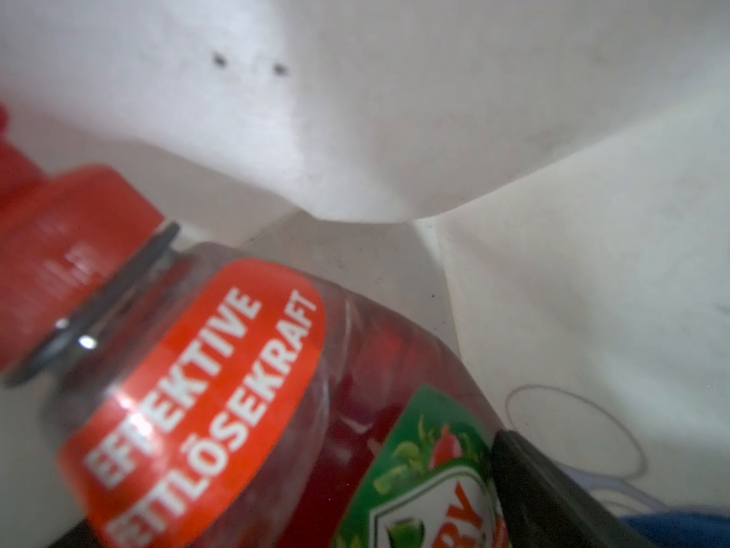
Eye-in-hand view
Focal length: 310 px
Could you check if pixel (628, 514) is closer to the camera than 20 centimeters? Write 1 for yes and 0 for no.
1
How far back from the lens is pixel (461, 450)?
Roughly 8.4 centimeters
10 centimeters — is pixel (550, 498) closer than that to the camera? Write 1 for yes and 0 for no.
1
